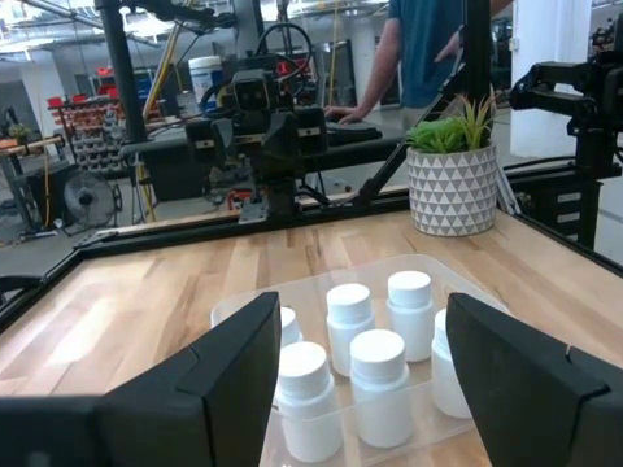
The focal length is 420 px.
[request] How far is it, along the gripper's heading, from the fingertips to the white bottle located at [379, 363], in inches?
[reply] 5 in.
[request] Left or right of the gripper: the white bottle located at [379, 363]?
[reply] Right.
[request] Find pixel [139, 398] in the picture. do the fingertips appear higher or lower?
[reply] Higher.
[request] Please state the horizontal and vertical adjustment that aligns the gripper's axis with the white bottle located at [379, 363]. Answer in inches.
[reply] 1 in to the right; 5 in down.
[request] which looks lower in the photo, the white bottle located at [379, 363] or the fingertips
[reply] The white bottle located at [379, 363].
